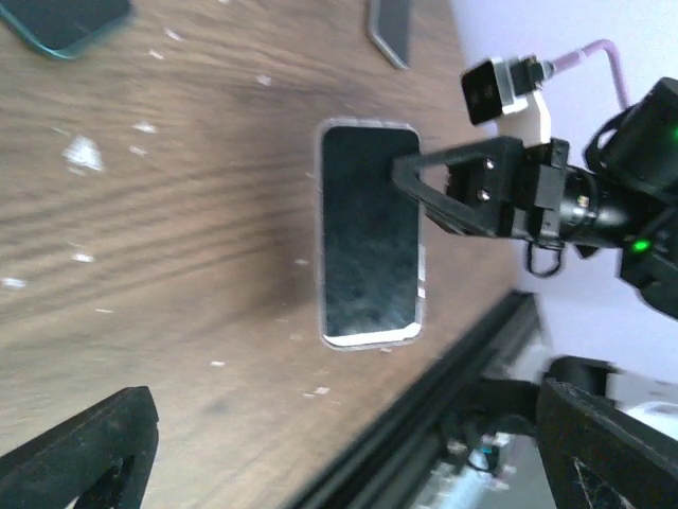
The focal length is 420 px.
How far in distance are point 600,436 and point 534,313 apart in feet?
2.352

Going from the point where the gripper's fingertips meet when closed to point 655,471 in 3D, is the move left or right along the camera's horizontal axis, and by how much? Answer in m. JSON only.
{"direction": "right", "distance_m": 0.044}

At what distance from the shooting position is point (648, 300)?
30.1 centimetres

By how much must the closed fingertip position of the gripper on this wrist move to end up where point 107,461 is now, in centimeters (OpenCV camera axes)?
(-4.5, 0.3, -1.9)

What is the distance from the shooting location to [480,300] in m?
0.580

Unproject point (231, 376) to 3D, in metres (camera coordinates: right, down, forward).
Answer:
(-0.075, 0.079, 0.276)

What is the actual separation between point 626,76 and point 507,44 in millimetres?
185

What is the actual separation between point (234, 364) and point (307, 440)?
0.091 meters

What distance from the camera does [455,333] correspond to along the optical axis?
0.514 meters

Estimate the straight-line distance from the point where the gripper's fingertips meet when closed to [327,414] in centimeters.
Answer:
25.9

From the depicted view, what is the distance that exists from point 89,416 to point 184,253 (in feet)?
0.654

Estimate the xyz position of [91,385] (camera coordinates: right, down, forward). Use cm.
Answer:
(-13.1, 6.6, 21.4)

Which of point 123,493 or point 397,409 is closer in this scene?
point 123,493

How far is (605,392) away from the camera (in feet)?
1.344

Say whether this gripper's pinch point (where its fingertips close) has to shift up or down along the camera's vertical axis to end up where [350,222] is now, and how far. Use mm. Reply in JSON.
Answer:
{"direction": "up", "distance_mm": 58}

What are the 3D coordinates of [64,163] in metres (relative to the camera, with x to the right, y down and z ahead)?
(-0.150, -0.051, 0.220)

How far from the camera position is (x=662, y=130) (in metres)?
0.256

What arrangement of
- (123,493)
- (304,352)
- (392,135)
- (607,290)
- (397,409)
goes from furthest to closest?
1. (607,290)
2. (397,409)
3. (304,352)
4. (392,135)
5. (123,493)

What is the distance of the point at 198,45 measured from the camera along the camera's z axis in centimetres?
29.5

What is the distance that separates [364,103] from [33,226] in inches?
12.97

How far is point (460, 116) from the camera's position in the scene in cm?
62.1

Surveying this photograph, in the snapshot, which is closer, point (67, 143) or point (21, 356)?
point (21, 356)

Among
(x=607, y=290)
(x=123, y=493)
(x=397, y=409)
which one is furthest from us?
(x=607, y=290)

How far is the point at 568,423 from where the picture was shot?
0.265ft

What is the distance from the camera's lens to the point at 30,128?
0.211 m

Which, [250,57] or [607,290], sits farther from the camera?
[607,290]

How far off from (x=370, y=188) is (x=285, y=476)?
0.698 ft
